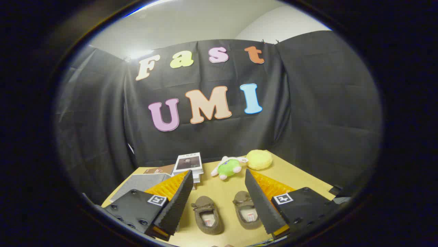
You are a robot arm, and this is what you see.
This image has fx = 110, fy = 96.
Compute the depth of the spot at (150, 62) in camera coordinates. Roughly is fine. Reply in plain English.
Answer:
By my estimate, the spot at (150, 62) is 0.92 metres from the camera.
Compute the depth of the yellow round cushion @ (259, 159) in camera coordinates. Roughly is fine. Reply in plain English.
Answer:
By my estimate, the yellow round cushion @ (259, 159) is 0.63 metres from the camera.
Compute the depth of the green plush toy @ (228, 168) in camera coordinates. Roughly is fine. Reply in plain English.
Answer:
By my estimate, the green plush toy @ (228, 168) is 0.59 metres from the camera.
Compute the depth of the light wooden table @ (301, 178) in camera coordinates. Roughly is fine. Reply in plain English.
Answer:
By my estimate, the light wooden table @ (301, 178) is 0.43 metres from the camera.
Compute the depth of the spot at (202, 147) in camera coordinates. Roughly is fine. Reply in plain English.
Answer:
By my estimate, the spot at (202, 147) is 1.04 metres from the camera.
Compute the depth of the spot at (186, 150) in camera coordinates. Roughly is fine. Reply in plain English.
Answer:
By my estimate, the spot at (186, 150) is 1.02 metres from the camera.
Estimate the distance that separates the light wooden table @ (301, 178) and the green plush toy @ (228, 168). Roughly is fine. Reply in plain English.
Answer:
In the real scene, the light wooden table @ (301, 178) and the green plush toy @ (228, 168) are separated by 0.42 metres, point to point.
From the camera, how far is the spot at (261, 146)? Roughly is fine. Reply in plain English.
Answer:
The spot at (261, 146) appears at a camera distance of 1.04 metres.
